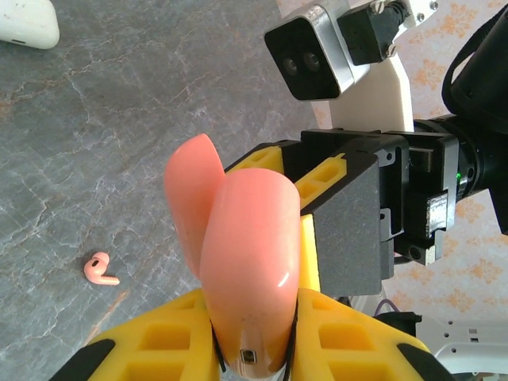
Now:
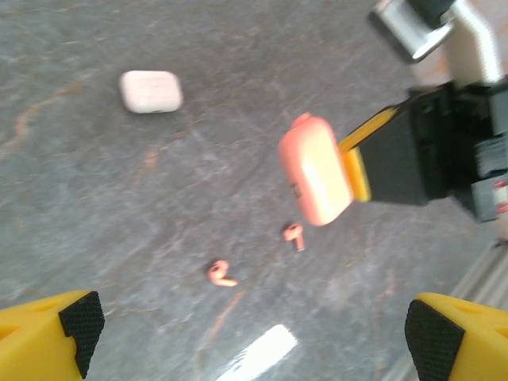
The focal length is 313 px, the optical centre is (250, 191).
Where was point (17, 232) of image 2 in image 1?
out of view
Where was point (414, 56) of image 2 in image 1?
moved
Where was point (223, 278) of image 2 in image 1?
[103, 275]
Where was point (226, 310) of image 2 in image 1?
[105, 316]
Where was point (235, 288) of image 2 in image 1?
[118, 287]
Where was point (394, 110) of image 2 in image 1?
moved
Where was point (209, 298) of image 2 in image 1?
[81, 301]
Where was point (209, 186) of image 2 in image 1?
[91, 157]
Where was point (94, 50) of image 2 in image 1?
out of view
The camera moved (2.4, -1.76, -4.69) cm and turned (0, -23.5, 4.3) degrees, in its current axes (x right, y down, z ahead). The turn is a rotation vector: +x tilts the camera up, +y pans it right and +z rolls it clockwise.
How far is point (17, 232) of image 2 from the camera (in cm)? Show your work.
Same point in image 1: out of view, so can't triangulate
Depth ≈ 25.4 cm
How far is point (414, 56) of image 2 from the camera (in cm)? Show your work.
Same point in image 1: it moved, so can't triangulate
Depth ≈ 18.2 cm
